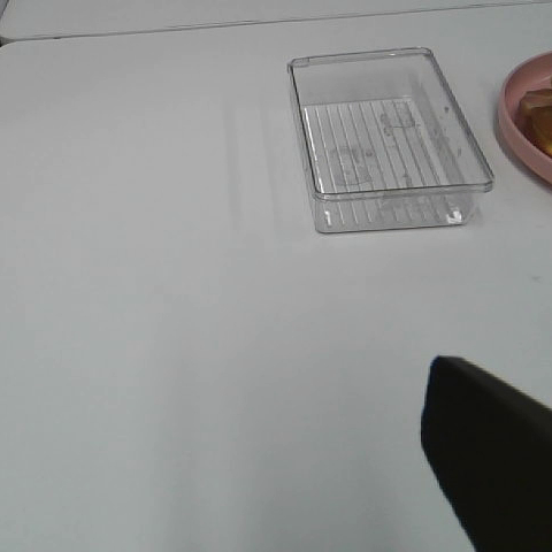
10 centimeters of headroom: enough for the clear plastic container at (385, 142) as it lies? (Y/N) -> Y
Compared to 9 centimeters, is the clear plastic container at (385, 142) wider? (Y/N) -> Y
